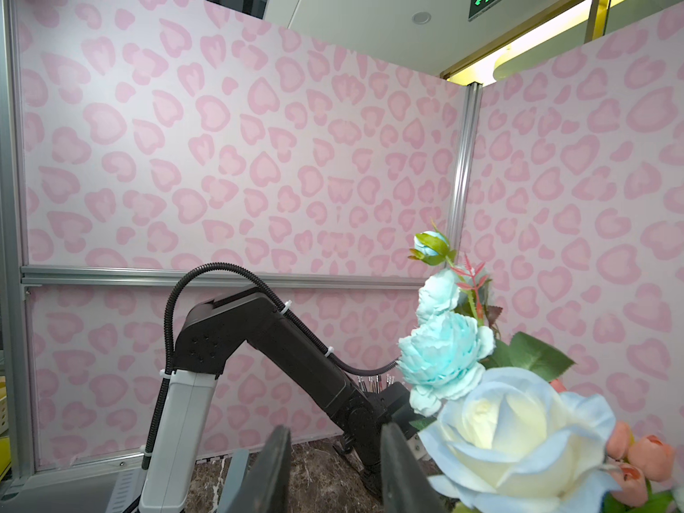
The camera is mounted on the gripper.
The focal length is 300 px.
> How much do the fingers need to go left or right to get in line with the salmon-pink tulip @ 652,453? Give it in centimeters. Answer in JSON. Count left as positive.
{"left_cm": -33.8}
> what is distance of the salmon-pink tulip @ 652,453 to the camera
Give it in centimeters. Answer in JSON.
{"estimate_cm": 32.0}
